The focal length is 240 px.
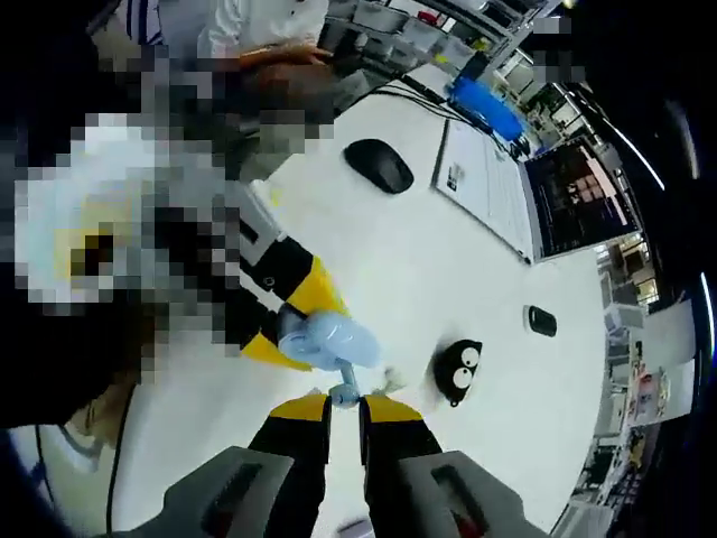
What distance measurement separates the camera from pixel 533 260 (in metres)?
0.340

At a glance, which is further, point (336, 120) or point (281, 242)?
point (336, 120)

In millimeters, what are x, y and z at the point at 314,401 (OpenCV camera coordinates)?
(-16, 53, 95)

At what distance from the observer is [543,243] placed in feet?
1.081

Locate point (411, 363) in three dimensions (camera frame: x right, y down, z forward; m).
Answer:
(0.066, 0.085, 0.236)

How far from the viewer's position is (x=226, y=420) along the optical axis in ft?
0.551

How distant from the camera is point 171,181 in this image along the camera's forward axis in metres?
0.071

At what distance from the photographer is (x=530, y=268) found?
361 millimetres

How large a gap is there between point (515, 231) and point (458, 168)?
15.8 cm

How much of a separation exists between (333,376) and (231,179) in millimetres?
185

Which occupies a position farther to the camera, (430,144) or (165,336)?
(430,144)

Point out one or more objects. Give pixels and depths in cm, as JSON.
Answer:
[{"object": "laptop", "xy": [527, 191], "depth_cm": 41.4}, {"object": "black mouse", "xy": [378, 165], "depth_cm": 27.2}, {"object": "earbud", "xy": [344, 387], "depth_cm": 12.2}, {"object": "case", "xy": [319, 337], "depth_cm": 10.2}, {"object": "table", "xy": [448, 280], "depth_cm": 28.2}]

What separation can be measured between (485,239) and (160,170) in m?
0.402

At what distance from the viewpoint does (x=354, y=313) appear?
234 mm

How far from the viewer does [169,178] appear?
2.74 inches

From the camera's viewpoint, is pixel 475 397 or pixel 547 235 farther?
pixel 547 235

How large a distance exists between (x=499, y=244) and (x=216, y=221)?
15.95 inches

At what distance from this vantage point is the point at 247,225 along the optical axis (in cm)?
9.4
